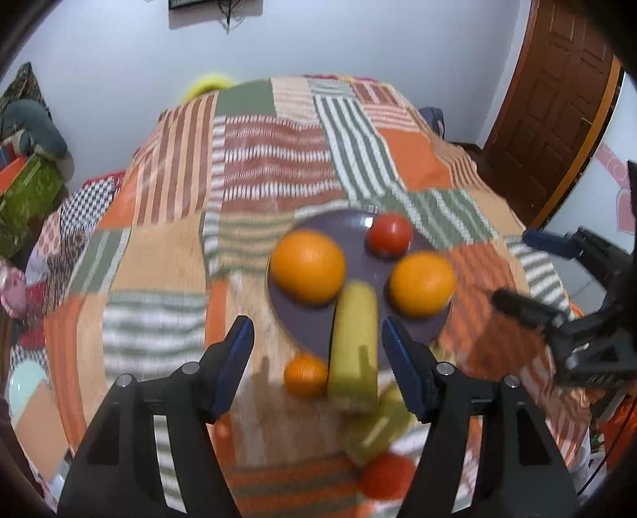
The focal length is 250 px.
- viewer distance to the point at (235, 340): 8.8 cm
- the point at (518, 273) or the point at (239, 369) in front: The point at (239, 369)
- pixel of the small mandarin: (304, 374)
